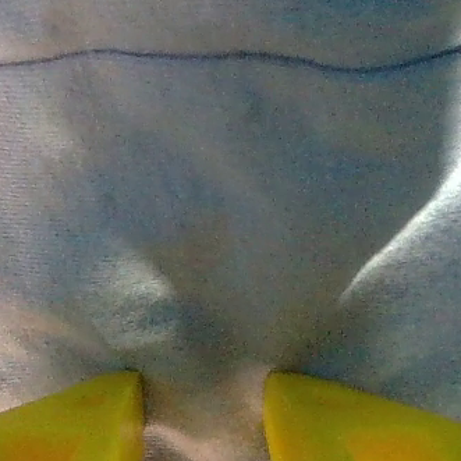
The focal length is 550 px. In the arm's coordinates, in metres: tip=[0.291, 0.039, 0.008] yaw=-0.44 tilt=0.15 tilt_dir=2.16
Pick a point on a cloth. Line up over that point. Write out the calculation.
Cloth: at (202, 123)
Spot straight below the gripper: (208, 397)
Error right in the picture ≈ -0.001 m
Error up in the picture ≈ 0.048 m
Picture right, in the arm's axes = (cos(yaw), sin(yaw)) = (cos(-0.44), sin(-0.44)) = (0.905, -0.426)
Picture up, in the arm's axes = (-sin(yaw), cos(yaw)) = (0.426, 0.905)
Move = error right · picture right + error up · picture up = -0.001 · (0.905, -0.426) + 0.048 · (0.426, 0.905) = (0.020, 0.044) m
Goal = tip + move = (0.291, 0.039) + (0.020, 0.044) = (0.311, 0.083) m
Length of the move = √(0.020² + 0.044²) = 0.048 m
Lined up already (within 0.02 m)? 0.048 ≥ 0.02, so no
